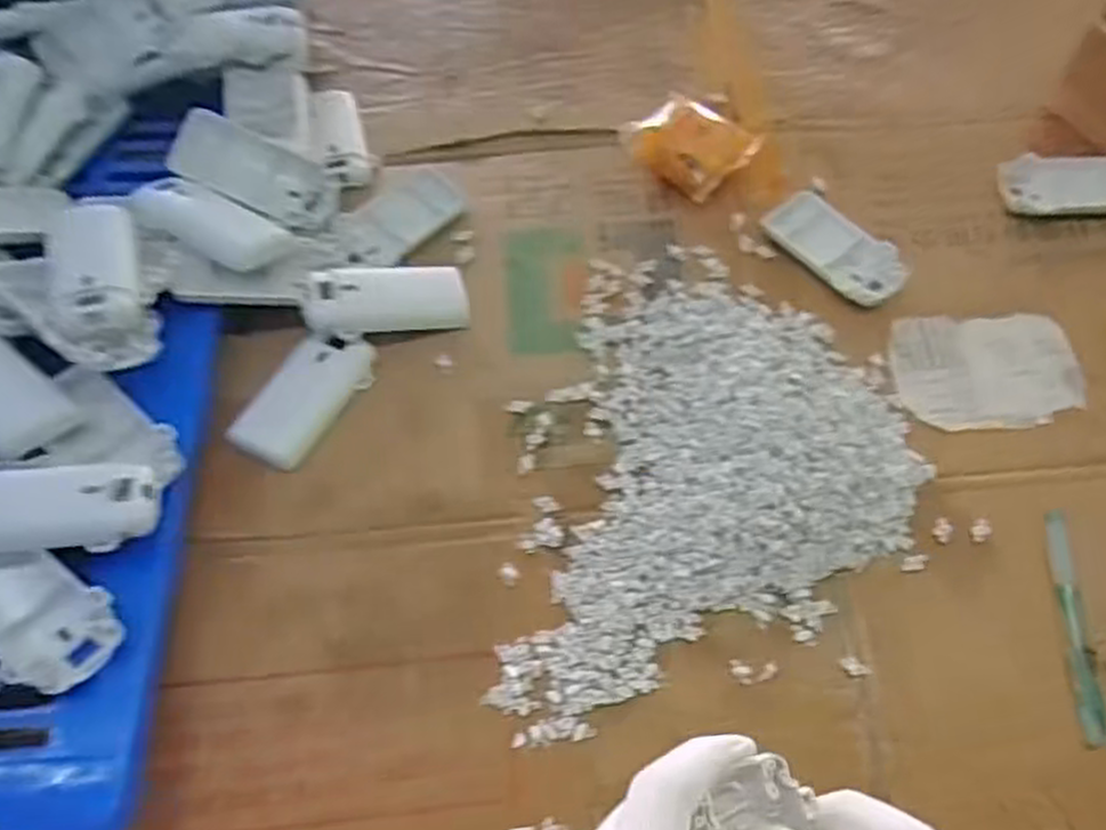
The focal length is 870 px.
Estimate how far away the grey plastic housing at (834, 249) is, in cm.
57.8
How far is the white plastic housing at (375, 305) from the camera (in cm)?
54.0
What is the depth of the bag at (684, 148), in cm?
59.9
